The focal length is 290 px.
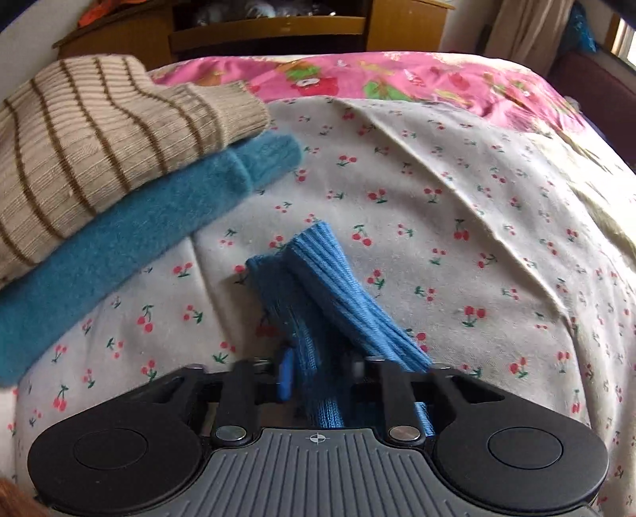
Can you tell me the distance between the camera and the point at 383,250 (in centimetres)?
19.4

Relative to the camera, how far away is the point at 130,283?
0.175 meters

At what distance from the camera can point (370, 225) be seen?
20.5 centimetres

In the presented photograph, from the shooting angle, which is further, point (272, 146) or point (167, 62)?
point (167, 62)

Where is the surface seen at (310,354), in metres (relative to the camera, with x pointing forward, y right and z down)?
(0.136, -0.004, 0.038)

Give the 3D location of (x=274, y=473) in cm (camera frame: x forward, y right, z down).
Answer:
(4.4, -0.8, 3.5)

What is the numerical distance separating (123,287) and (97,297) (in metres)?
0.021

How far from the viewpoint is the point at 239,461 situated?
0.046 meters

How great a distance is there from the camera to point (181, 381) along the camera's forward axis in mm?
77

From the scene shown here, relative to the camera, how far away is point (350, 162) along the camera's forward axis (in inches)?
9.36

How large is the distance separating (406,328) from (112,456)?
0.505 ft

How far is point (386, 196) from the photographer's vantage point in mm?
219

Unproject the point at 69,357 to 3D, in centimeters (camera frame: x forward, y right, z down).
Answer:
(14.1, -16.7, 5.7)

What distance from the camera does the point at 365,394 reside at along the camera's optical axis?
93 mm

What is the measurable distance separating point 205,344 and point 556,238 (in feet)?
0.927

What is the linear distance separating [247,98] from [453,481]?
0.723ft

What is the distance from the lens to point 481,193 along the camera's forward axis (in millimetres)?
218

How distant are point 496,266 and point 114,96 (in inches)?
11.89

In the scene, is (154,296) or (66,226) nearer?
(66,226)

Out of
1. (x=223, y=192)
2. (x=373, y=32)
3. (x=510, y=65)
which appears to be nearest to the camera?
(x=223, y=192)

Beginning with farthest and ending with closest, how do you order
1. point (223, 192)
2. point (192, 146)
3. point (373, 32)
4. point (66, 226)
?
point (373, 32) > point (223, 192) > point (192, 146) > point (66, 226)

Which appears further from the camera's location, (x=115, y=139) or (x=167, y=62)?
(x=167, y=62)

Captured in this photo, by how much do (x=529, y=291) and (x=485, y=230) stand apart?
0.058 meters
